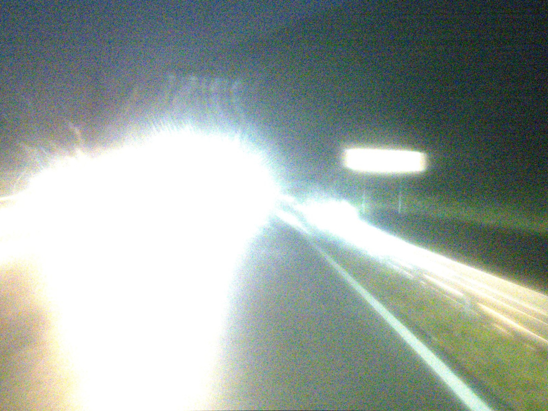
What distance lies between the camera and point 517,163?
90.1 feet

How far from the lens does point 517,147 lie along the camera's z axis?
90.7ft

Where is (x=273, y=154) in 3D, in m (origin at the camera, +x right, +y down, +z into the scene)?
(-0.02, -1.45, 33.49)

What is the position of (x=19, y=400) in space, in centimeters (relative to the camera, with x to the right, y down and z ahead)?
(-178, 136, 825)

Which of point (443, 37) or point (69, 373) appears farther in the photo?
point (443, 37)

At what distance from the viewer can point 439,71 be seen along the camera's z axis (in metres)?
33.0

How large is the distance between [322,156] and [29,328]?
71.3ft

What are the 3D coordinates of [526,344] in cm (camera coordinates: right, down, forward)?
(211, 115, 982)

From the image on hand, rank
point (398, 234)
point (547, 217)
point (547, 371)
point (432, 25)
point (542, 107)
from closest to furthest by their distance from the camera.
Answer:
point (547, 371), point (547, 217), point (542, 107), point (398, 234), point (432, 25)

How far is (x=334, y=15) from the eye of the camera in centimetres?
3307

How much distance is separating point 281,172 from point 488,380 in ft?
80.7

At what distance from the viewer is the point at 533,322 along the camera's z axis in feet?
29.5

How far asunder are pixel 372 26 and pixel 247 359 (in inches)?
941

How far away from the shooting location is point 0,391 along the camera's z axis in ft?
27.7

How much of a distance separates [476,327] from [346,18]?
22.4m

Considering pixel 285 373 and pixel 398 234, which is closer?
pixel 285 373

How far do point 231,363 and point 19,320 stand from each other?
4128 mm

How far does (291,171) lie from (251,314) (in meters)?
19.9

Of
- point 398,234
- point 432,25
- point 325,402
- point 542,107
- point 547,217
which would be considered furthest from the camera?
point 432,25

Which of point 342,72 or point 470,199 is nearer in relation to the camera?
point 470,199

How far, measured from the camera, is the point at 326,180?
33.5 meters

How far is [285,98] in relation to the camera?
3345 cm

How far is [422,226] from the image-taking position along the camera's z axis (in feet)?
101
